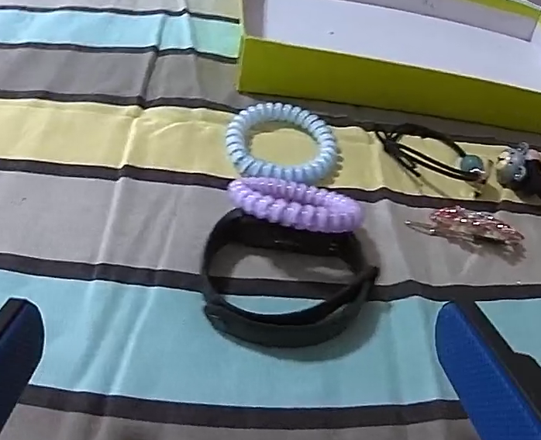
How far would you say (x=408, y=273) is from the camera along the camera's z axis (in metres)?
0.193

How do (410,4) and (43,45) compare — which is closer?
(43,45)

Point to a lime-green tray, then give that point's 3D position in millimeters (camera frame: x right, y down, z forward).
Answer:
[408, 89], at (77, -70, 250)

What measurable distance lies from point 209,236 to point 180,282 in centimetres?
2.1

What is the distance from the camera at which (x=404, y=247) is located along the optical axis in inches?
7.95

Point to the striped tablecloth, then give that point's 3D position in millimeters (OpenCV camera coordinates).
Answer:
(105,128), at (-80, -43, 218)

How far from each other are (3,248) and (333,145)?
15.6cm

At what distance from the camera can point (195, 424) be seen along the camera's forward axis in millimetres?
141

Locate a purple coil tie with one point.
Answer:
(295, 203)

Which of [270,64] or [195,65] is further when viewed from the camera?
[195,65]

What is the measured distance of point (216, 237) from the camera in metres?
0.178

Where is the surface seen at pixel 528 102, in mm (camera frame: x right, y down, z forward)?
(159, -67, 255)

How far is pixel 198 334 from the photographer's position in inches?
6.39

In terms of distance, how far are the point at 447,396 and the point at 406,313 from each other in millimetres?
37

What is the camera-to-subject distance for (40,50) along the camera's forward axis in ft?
0.824

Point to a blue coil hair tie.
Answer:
(281, 141)

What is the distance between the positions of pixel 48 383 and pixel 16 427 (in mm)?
19

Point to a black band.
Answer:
(287, 289)

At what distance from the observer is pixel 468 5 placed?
35.3cm

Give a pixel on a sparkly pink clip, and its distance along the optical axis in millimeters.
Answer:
(470,230), 211 millimeters

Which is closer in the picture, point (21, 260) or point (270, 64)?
point (21, 260)

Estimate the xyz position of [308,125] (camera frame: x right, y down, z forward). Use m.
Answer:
(0.019, -0.047, 0.235)

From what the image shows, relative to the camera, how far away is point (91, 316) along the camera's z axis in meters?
0.159
